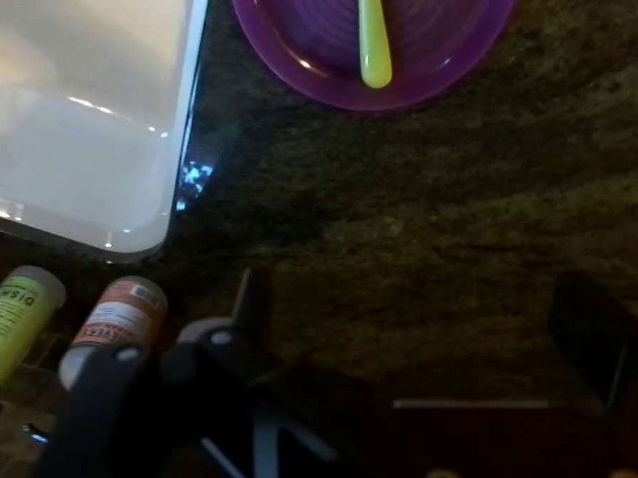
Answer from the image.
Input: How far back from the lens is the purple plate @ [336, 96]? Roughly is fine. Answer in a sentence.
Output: Measured from the camera, the purple plate @ [336, 96] is 404 millimeters away.
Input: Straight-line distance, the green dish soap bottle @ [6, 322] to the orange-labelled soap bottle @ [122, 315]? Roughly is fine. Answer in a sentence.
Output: Going straight from the green dish soap bottle @ [6, 322] to the orange-labelled soap bottle @ [122, 315] covers 112 millimeters.
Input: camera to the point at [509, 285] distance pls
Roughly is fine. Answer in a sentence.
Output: The scene depth at the point at [509, 285] is 512 millimeters.
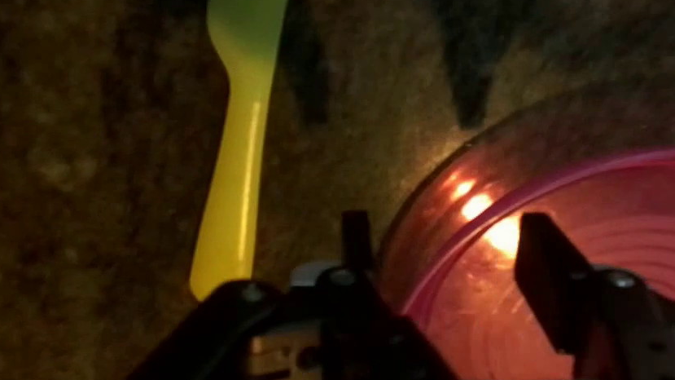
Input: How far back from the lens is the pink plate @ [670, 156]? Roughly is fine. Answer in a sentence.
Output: Measured from the camera, the pink plate @ [670, 156] is 194 millimeters away.
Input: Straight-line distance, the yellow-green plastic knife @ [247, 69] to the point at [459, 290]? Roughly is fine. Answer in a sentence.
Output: Going straight from the yellow-green plastic knife @ [247, 69] to the point at [459, 290] covers 113 millimeters.
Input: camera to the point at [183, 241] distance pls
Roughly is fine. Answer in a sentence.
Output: The scene depth at the point at [183, 241] is 221 millimeters.
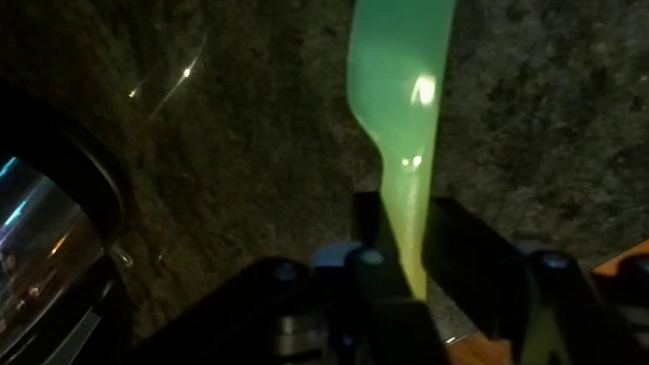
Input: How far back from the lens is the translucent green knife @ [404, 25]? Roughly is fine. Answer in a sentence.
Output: Measured from the camera, the translucent green knife @ [404, 25] is 143 millimeters away.
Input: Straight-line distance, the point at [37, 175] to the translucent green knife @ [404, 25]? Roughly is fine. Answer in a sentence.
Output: Going straight from the point at [37, 175] to the translucent green knife @ [404, 25] covers 358 millimeters.
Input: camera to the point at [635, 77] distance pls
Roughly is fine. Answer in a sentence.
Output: The scene depth at the point at [635, 77] is 283 millimeters.
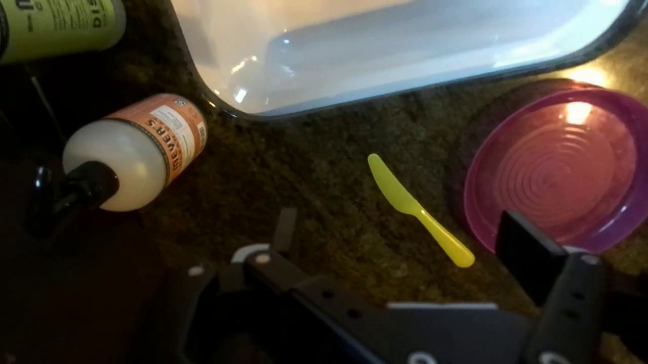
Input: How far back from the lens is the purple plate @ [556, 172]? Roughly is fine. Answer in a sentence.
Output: Measured from the camera, the purple plate @ [556, 172] is 366 millimeters away.
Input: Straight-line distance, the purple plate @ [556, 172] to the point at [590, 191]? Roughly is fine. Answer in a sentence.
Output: Going straight from the purple plate @ [556, 172] to the point at [590, 191] covers 43 millimeters.
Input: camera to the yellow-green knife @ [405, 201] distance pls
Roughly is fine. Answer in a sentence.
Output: The scene depth at the yellow-green knife @ [405, 201] is 387 millimeters.
